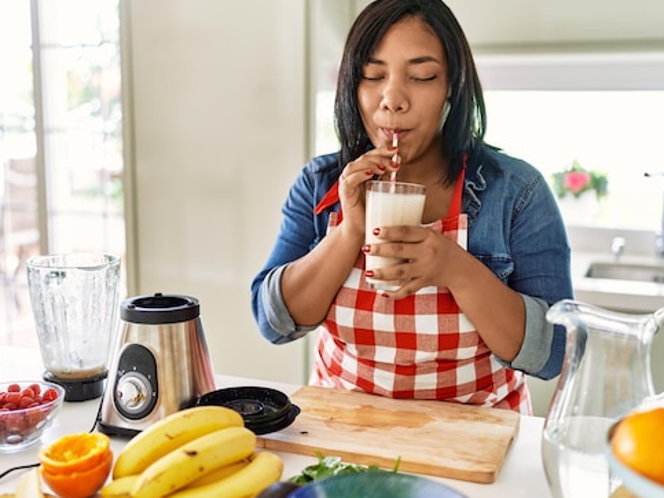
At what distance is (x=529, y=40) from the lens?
7.34 ft

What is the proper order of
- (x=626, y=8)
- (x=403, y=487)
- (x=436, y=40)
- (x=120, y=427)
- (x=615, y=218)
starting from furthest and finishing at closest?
(x=615, y=218), (x=626, y=8), (x=436, y=40), (x=120, y=427), (x=403, y=487)

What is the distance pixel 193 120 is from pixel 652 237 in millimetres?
1633

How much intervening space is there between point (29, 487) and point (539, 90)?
2086 millimetres

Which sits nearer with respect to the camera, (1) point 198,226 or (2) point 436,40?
(2) point 436,40

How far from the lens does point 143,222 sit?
2.58 metres

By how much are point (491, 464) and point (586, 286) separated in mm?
1233

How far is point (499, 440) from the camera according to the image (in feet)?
3.51

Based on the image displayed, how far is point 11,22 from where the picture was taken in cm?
304

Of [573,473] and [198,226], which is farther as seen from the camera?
[198,226]

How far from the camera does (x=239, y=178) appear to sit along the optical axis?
8.00 feet

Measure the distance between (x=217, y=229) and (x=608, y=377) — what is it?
179 centimetres

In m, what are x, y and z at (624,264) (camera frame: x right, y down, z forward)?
(0.99, 0.05, 2.51)

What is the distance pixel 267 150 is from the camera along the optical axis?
2399 mm

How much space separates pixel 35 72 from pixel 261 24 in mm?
1129

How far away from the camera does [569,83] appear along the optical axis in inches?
95.6

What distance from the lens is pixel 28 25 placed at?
9.87 feet

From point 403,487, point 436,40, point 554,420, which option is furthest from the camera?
point 436,40

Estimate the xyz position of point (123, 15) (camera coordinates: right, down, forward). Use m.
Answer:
(-0.71, -0.79, 2.50)

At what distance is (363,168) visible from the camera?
4.07 ft

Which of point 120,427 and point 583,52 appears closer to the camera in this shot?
point 120,427

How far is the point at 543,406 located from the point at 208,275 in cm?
115

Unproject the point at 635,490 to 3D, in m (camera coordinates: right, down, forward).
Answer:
(0.26, 0.21, 0.64)
